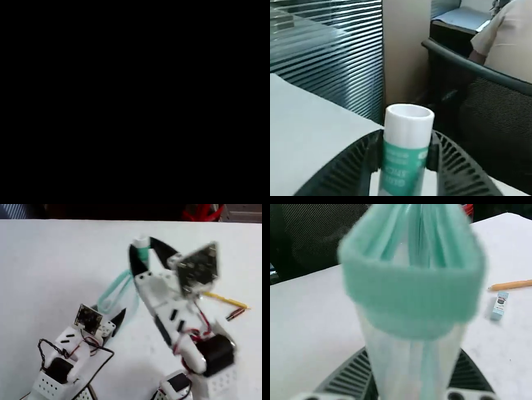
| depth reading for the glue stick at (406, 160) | 13 cm |
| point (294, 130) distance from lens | 57 cm |
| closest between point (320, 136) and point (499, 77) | point (320, 136) |
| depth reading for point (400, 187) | 13 cm |
